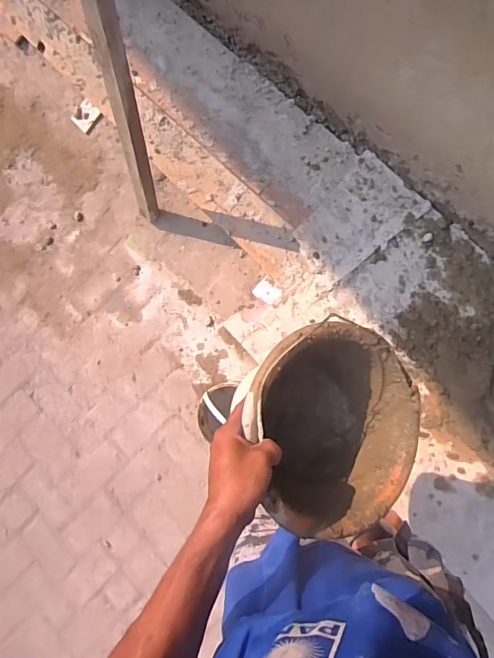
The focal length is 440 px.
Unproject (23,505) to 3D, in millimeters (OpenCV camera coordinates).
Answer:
(-663, 524, 1308)

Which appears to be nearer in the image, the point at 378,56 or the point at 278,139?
the point at 378,56

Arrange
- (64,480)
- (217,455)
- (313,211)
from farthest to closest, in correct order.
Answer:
(64,480), (313,211), (217,455)

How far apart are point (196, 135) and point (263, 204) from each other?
0.890 feet

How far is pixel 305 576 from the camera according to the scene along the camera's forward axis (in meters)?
0.509

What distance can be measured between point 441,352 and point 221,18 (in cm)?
100.8

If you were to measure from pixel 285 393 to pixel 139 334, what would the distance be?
0.808 metres

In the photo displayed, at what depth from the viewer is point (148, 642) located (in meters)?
0.379

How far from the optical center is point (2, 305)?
4.716 ft

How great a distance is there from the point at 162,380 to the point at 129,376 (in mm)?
104

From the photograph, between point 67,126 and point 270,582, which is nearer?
point 270,582

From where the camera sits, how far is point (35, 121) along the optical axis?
53.99 inches

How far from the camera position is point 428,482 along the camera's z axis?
1.018m

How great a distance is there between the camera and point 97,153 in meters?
1.350

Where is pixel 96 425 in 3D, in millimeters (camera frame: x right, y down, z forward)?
(-453, 291, 1331)

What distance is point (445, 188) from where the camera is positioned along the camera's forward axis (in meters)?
0.962

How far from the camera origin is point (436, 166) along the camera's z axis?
915mm

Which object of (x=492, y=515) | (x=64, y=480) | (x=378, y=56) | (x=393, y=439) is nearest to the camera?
(x=393, y=439)

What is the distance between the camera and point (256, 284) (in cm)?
127.2

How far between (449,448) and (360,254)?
0.505 meters

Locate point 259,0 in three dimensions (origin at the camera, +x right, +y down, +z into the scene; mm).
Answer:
(26, -698, 938)

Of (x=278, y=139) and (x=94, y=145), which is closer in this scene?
(x=278, y=139)

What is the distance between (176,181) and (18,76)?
2.066ft
